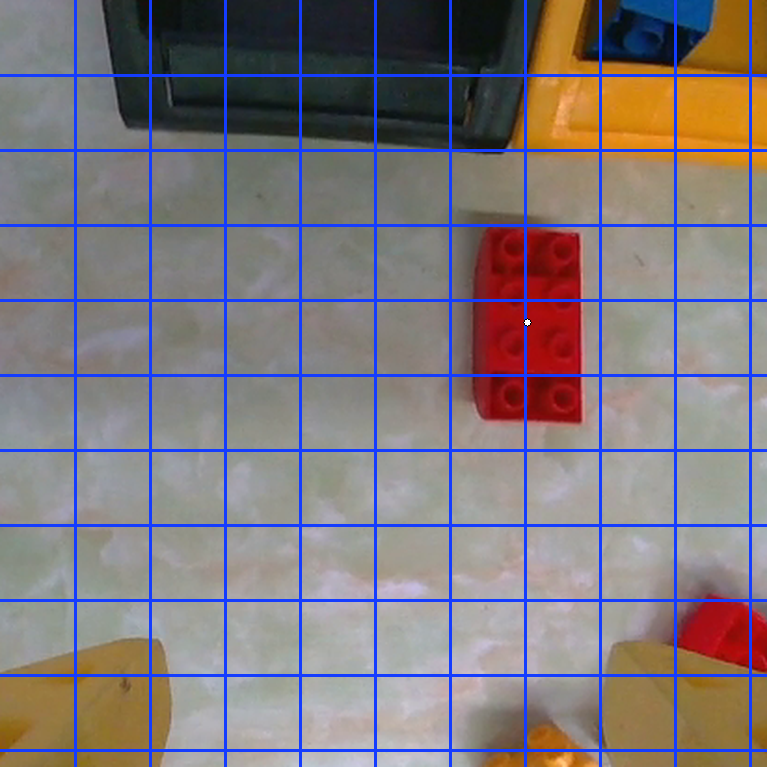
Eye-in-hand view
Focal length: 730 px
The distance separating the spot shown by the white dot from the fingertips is 16 cm.
